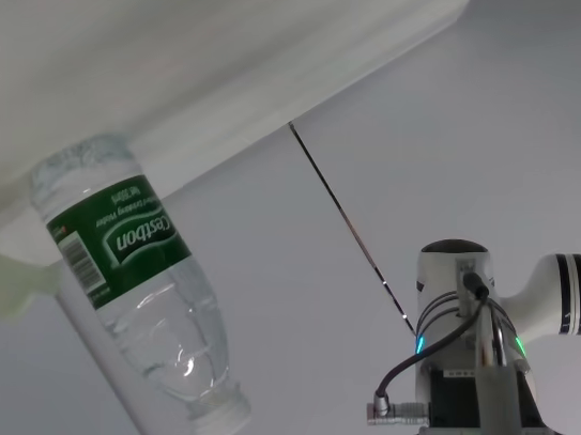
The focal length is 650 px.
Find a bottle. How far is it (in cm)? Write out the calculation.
Position in the image: (139, 275)
Opposite edges: (100, 319), (197, 262)
Apparent size = √((197 - 100)² + (319 - 262)²) = 113 px
Actual size ≈ 5.9 cm
Distance = focal length · actual size / apparent size = 650 · 5.9 / 113 = 33.9 cm
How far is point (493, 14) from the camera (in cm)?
75.2
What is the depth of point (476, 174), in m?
0.771
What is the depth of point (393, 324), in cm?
80.0
